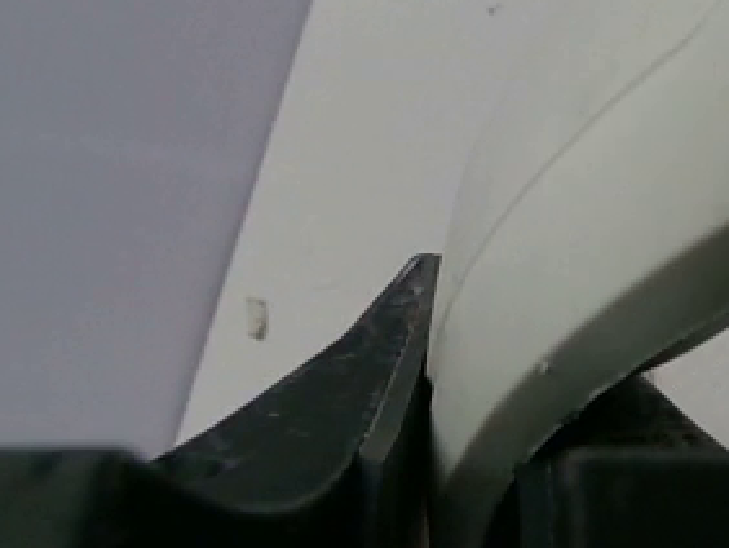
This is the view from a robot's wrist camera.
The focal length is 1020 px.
what's the real distance the spot at [29, 332] to the spot at [435, 215]
(in m)
0.274
Who's farther from the camera here, the spot at [29, 332] or the spot at [546, 337]?
spot at [29, 332]
Measure how far the spot at [42, 373] and the spot at [146, 24] are from each other. (in m)
0.228
Which is farther away in this picture, the spot at [422, 414] or the spot at [146, 24]?
spot at [146, 24]
What's the distance from my viewpoint to the spot at [435, 215] in m?
0.538
Find out if the spot at [324, 277] is farther than 0.2 metres from the camera
Yep.
Find the depth of the spot at [42, 373]. (in m)
0.676
